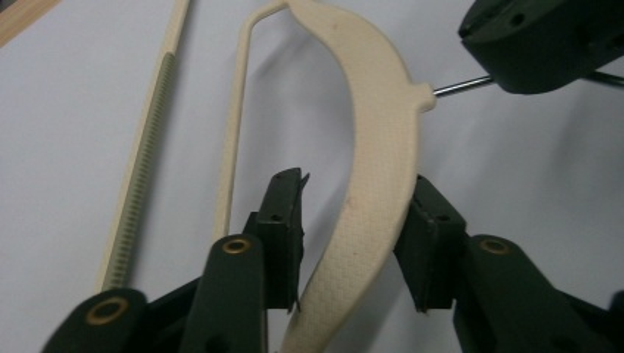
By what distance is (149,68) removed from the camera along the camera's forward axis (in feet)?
0.593

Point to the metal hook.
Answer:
[462,86]

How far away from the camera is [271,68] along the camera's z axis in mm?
165

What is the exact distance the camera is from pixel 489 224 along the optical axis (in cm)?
11.5

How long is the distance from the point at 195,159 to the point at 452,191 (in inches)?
4.43

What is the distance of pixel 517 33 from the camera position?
2.58 inches

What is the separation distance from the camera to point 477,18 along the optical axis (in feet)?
0.251

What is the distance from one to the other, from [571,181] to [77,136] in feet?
0.745

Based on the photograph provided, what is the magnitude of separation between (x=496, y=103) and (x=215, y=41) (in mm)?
149

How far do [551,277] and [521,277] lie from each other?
6.2 cm

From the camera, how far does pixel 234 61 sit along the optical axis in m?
0.172

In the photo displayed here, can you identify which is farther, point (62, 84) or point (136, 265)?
point (62, 84)

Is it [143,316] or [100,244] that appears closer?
[143,316]

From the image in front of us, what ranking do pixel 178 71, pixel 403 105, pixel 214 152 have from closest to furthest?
pixel 403 105
pixel 214 152
pixel 178 71

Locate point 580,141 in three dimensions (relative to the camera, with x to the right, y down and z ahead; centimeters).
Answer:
(10.4, -1.3, 12.3)

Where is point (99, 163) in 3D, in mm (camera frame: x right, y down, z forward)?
(-105, -6, 157)

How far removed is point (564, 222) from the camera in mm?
112

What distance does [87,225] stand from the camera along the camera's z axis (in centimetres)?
14.2
